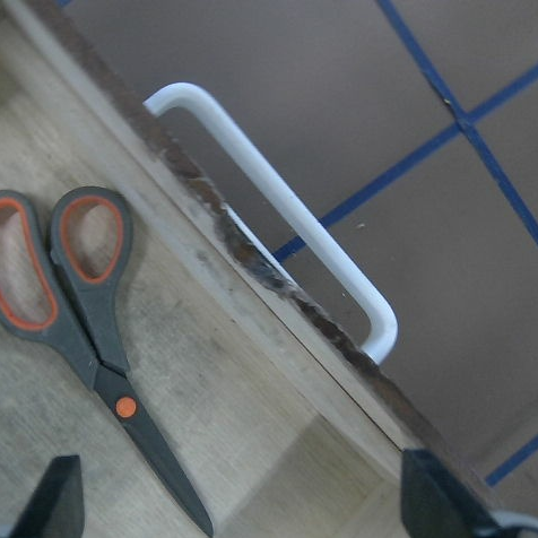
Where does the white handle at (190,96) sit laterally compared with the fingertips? From here, 1.7 centimeters to the left.
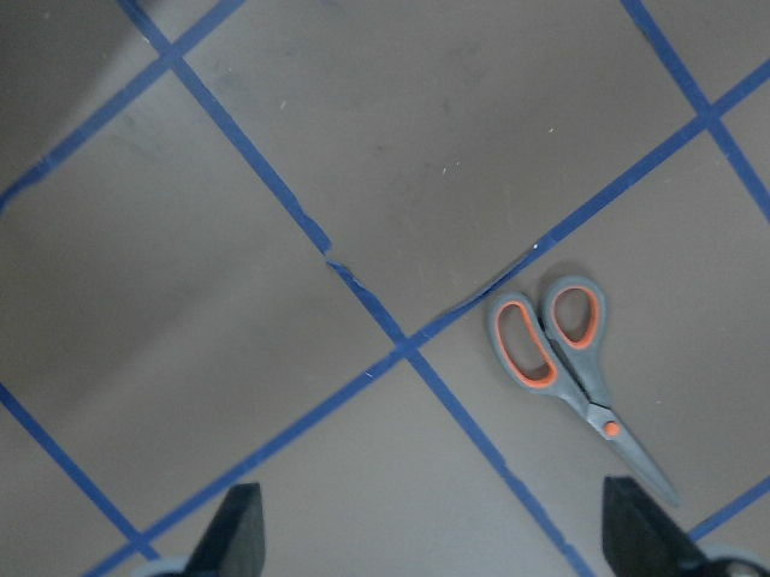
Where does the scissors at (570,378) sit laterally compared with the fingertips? From here, 10.7 centimeters to the right.
